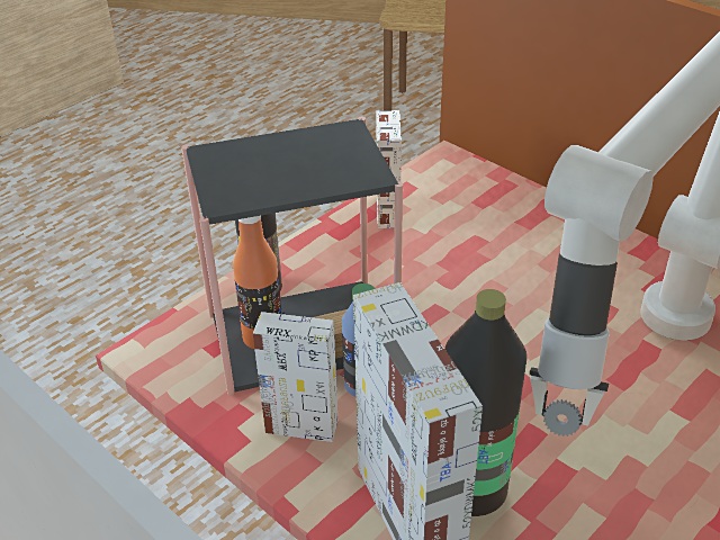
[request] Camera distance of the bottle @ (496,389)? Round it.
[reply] around 95 cm
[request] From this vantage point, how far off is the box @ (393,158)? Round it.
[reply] around 145 cm
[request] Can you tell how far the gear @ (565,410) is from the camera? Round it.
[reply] around 102 cm
